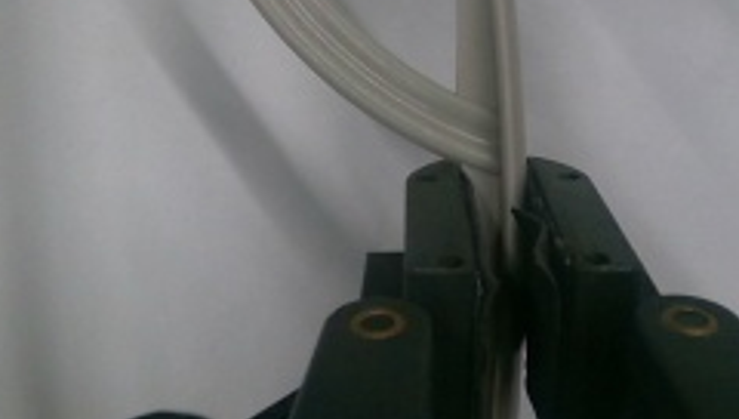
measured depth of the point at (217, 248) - 13.1 centimeters
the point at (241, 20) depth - 13.8 centimeters
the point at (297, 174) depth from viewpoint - 13.4 centimeters
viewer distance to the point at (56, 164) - 13.0 centimeters
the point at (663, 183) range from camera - 14.2 centimeters
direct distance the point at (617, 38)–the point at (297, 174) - 7.8 centimeters
